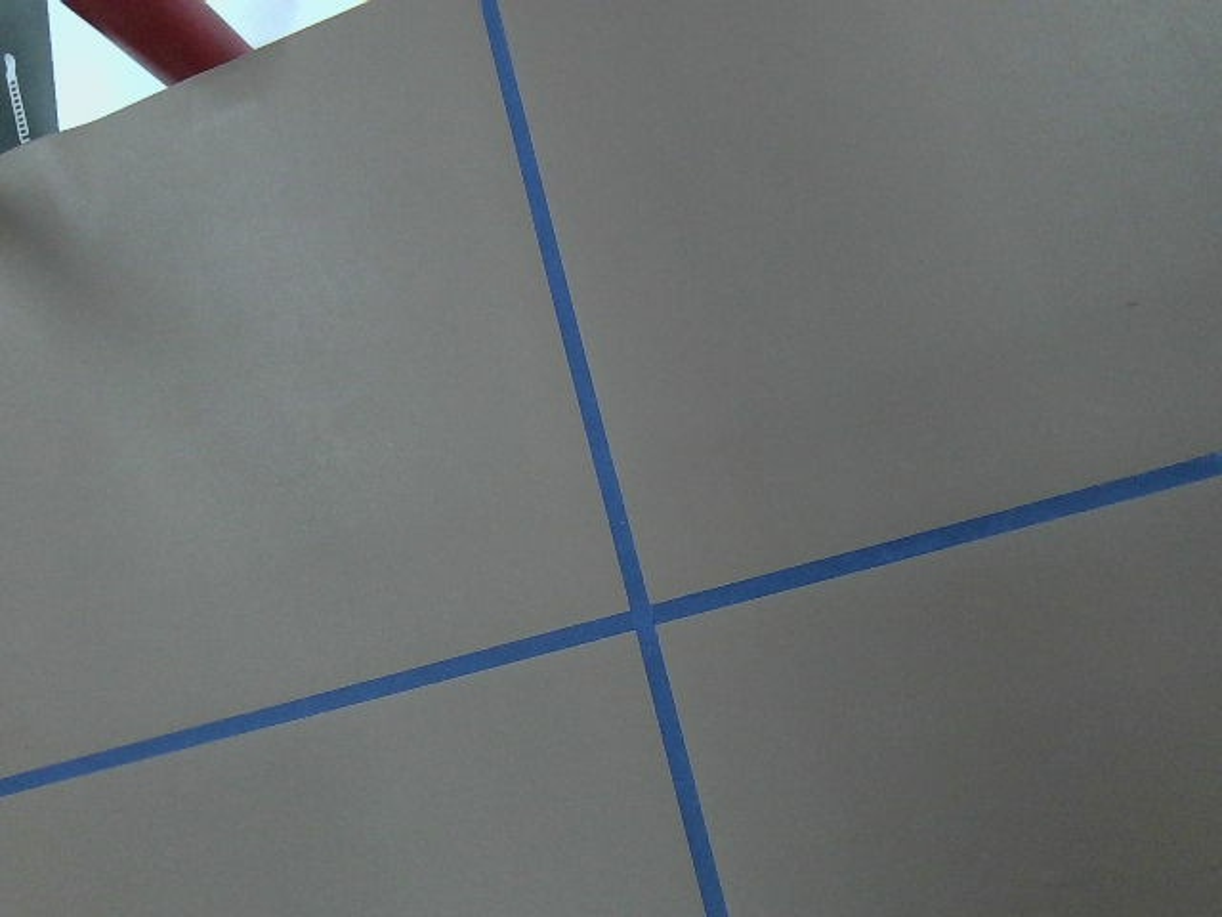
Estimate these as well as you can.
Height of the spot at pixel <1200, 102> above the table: 0.0cm
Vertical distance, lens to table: 43.3cm
